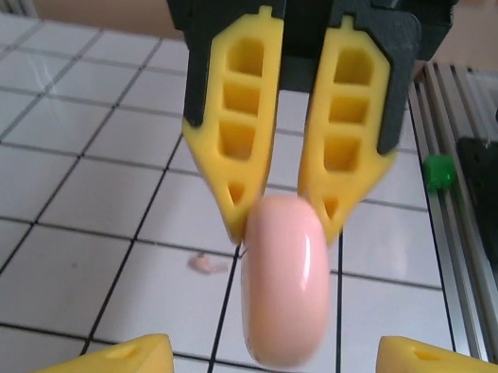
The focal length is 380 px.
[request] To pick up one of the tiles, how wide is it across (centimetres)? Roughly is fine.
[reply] 9 centimetres
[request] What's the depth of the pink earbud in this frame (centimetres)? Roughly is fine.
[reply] 35 centimetres
